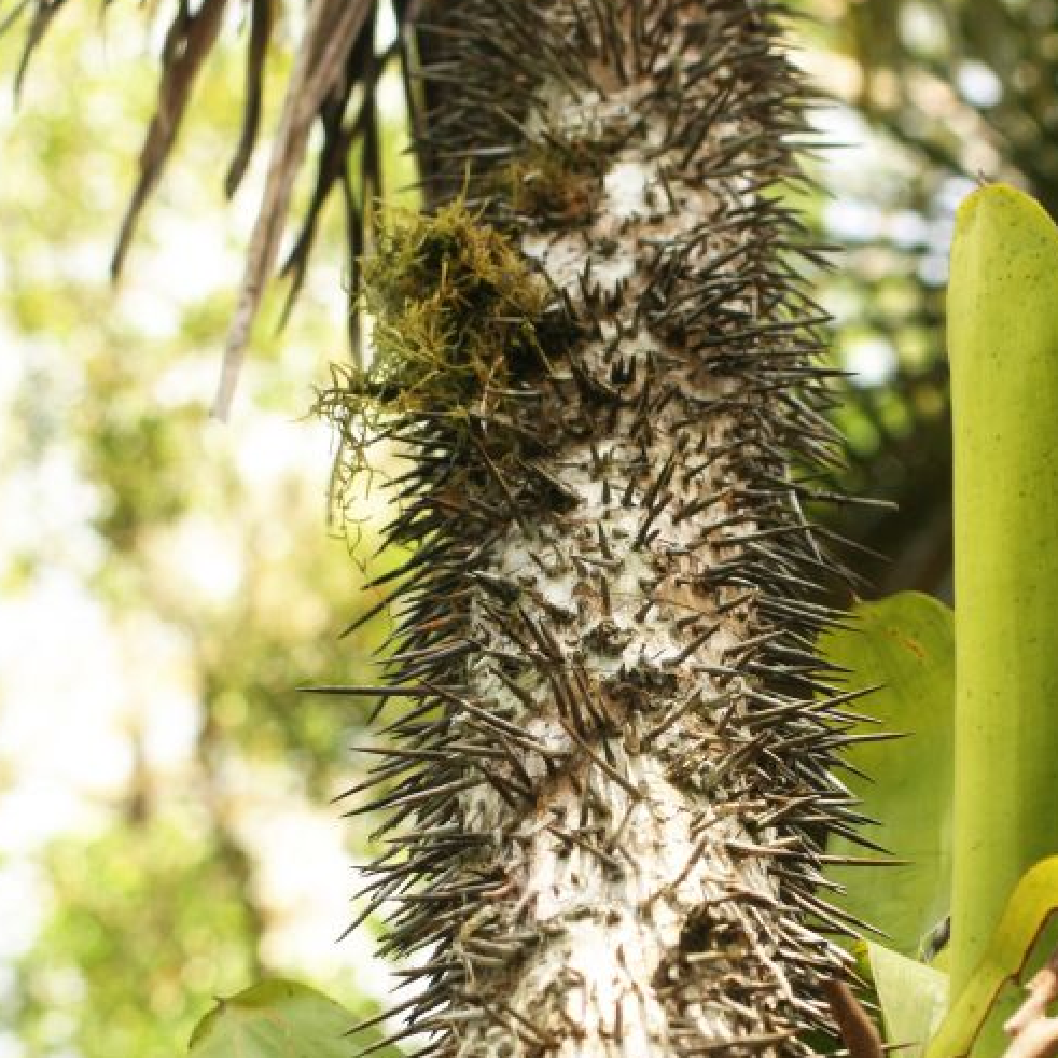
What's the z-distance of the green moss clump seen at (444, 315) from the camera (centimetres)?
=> 97.9 centimetres.
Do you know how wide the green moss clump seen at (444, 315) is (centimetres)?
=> 6.1 centimetres.
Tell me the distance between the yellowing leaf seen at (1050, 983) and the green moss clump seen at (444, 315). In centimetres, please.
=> 30.5 centimetres.
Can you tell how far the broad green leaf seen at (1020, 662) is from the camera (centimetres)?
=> 93.4 centimetres.
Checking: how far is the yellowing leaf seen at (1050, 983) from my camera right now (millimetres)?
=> 880 millimetres.
